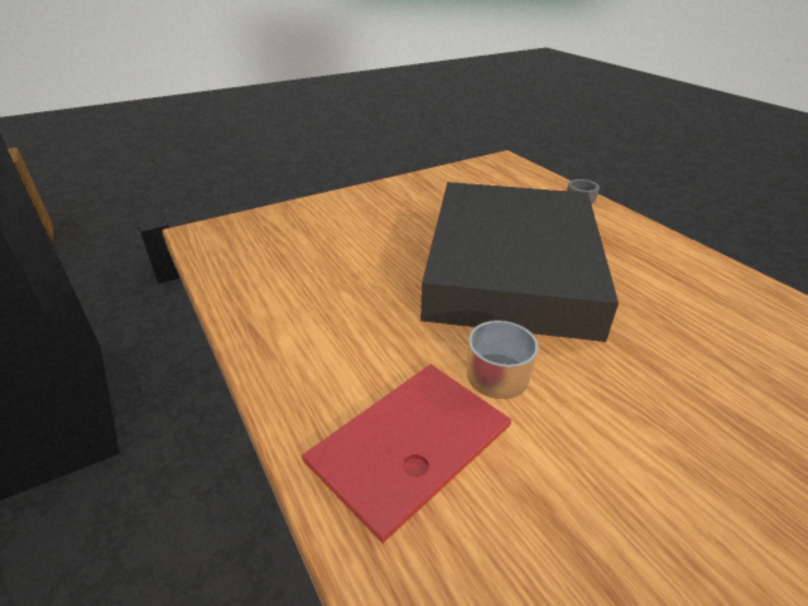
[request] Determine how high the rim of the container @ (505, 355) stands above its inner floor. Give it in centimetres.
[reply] 3.9
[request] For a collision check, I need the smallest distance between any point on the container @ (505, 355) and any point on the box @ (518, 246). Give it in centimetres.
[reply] 3.7
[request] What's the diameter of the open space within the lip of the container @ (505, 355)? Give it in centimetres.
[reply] 5.7
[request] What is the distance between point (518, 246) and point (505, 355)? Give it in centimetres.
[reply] 14.0
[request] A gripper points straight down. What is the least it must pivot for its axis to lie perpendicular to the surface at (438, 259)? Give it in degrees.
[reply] 0
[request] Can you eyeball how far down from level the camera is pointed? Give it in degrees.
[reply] 37
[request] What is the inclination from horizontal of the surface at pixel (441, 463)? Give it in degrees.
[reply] 0
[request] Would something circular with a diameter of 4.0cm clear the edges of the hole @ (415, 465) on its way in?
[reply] No.
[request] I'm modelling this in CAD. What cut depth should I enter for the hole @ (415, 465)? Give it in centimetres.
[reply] 0.5
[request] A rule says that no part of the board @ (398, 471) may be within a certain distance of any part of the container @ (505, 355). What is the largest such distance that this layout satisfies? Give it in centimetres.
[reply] 0.9
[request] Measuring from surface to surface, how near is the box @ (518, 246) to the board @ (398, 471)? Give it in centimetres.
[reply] 7.0
